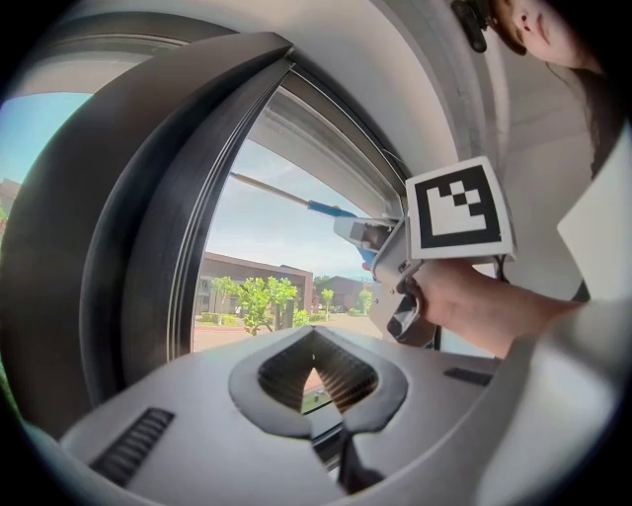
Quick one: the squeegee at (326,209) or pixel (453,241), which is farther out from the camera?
The squeegee at (326,209) is deeper.

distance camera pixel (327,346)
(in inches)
It's 3.3 inches away.

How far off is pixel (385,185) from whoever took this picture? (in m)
Close to 0.682 metres.

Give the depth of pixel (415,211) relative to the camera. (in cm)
It's roughly 9.2 centimetres from the lens.

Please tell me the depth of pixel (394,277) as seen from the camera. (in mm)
Roughly 107 millimetres from the viewpoint.

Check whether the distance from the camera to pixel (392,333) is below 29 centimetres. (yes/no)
Yes

